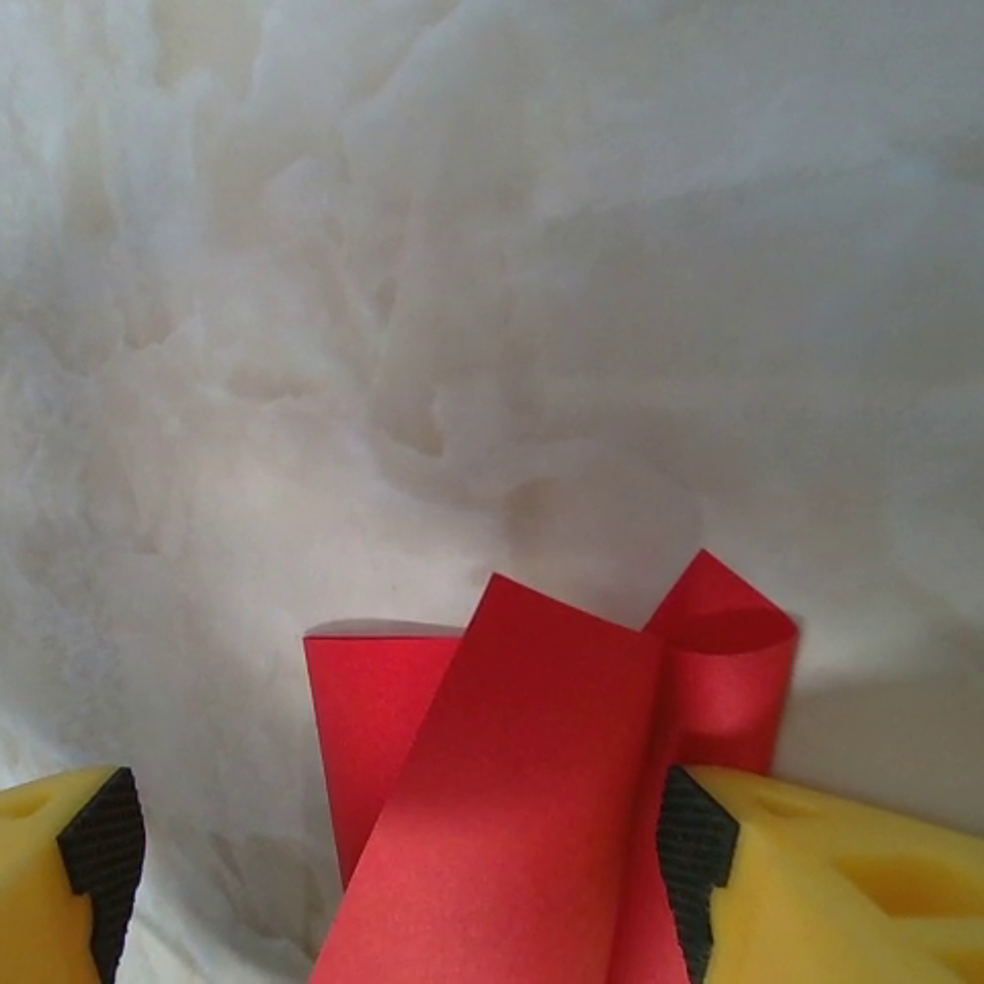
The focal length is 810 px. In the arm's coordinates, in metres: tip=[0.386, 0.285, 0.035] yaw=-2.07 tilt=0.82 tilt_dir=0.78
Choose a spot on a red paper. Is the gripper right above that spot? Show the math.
Red paper: at (495, 763)
Where the gripper would land: (403, 805)
Error right in the image ≈ 0.007 m
Error up in the image ≈ 0.005 m
Image right, in the arm's axes = (cos(yaw), sin(yaw)) = (cos(-2.07), sin(-2.07)) = (-0.479, -0.878)
Image up, in the arm's axes = (-sin(yaw), cos(yaw)) = (0.878, -0.479)
Move = error right × image right + error up × image up = 0.007 × (-0.479, -0.878) + 0.005 × (0.878, -0.479) = (0.001, -0.009) m
Goal = tip + move = (0.386, 0.285) + (0.001, -0.009) = (0.387, 0.276) m
Distance to move = √(0.001² + (-0.009)²) = 0.009 m
Lined up (within 0.02 m)? 0.009 < 0.02, so yes
